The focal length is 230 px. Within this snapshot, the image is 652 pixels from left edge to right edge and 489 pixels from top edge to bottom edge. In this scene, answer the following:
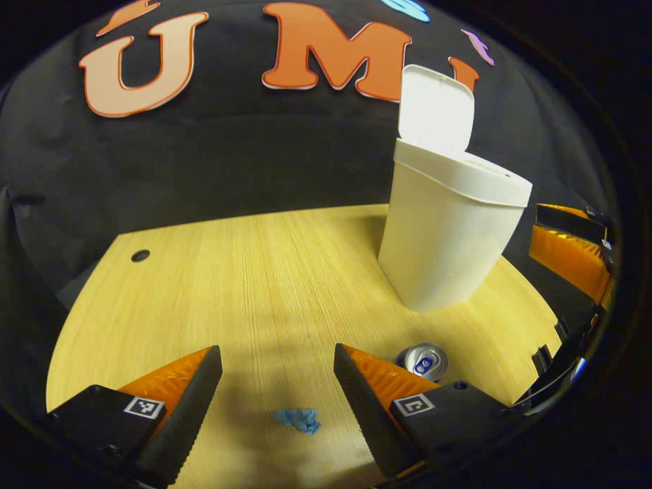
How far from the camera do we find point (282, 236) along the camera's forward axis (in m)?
0.313

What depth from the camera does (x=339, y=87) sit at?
226mm

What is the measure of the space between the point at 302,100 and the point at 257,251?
0.230 metres

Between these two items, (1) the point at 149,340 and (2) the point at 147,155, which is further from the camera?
(2) the point at 147,155

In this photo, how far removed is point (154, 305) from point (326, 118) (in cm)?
33.4

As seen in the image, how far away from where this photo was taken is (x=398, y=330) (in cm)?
21.4

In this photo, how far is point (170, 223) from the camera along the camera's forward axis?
29.9 centimetres

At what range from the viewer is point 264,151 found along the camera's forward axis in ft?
0.878

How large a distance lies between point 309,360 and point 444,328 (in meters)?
0.155

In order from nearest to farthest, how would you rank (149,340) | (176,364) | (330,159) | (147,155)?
(176,364)
(149,340)
(147,155)
(330,159)

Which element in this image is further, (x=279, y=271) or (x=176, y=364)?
(x=279, y=271)

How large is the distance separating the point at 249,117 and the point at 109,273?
31.2 cm

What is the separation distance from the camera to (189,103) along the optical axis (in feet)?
0.597

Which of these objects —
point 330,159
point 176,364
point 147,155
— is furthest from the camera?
point 330,159

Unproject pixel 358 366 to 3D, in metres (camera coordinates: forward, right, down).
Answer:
(0.110, 0.022, 0.076)

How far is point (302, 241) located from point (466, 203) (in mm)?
217

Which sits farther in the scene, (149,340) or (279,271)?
(279,271)

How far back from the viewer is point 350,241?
12.64 inches

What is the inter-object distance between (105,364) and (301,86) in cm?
42.2

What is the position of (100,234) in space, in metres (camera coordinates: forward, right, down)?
(0.233, -0.360, -0.024)

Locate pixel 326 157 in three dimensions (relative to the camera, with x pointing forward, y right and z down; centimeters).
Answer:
(30.2, 0.5, -13.9)

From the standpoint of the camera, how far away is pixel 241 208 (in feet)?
1.087

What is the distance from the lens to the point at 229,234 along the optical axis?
30.4 cm
